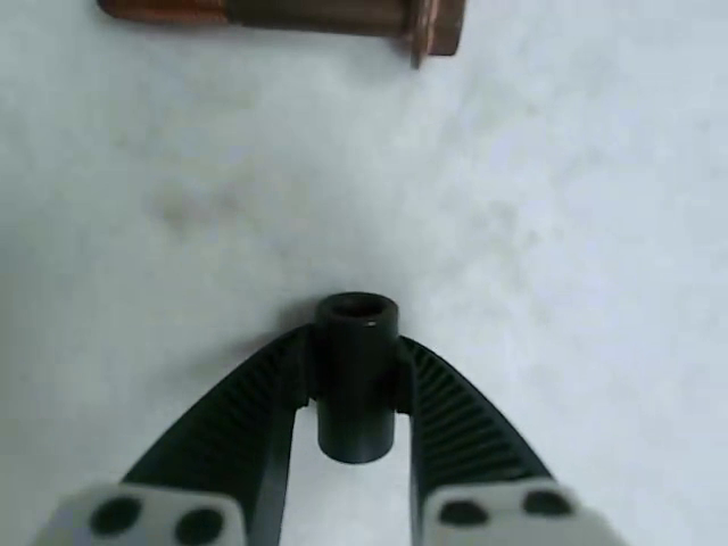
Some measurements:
Which one is closer to the lens, pixel column 593, row 489 or the sleeve @ column 357, row 331, in this image?
=> The sleeve @ column 357, row 331.
Is pixel column 679, row 146 in excess of 0.09 m from the lens? Reply YES or NO.
=> YES.
Say the depth of pixel column 47, row 502. (in m)
=> 0.13 m.
How long would a straight line from the sleeve @ column 357, row 331 to pixel column 175, row 263 be? (in m)
=> 0.05 m.
Checking: how far is pixel column 191, row 393 from my camera right now? (in m)
=> 0.13 m.
